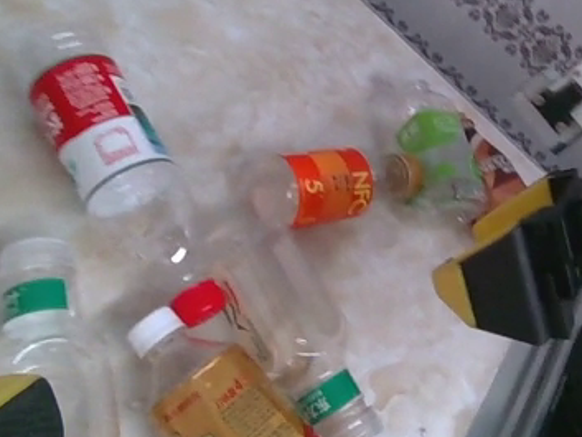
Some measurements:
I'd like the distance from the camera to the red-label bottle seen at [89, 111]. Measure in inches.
16.9in.
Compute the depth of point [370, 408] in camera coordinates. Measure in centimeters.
Point [370, 408] sits about 42.7cm away.
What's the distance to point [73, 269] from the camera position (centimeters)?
I'd estimate 40.4cm.
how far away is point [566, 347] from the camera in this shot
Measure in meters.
I'd say 0.574m.
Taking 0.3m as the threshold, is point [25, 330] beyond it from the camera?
yes
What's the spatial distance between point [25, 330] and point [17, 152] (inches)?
I'd say 5.8in.
